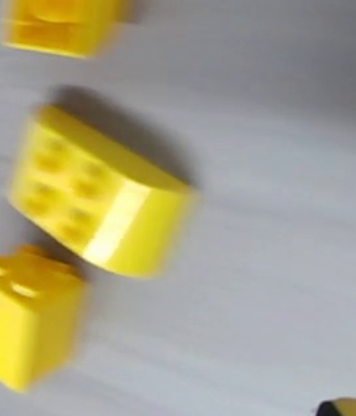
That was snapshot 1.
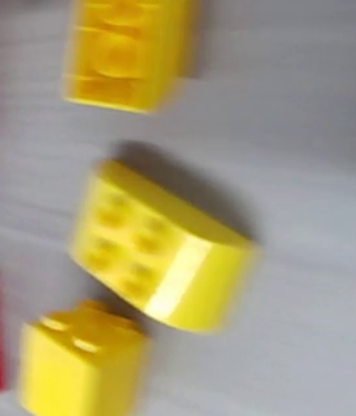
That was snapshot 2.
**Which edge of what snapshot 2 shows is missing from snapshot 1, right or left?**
left

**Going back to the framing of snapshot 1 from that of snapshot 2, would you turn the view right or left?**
right

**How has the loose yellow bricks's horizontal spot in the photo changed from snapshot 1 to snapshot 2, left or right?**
right

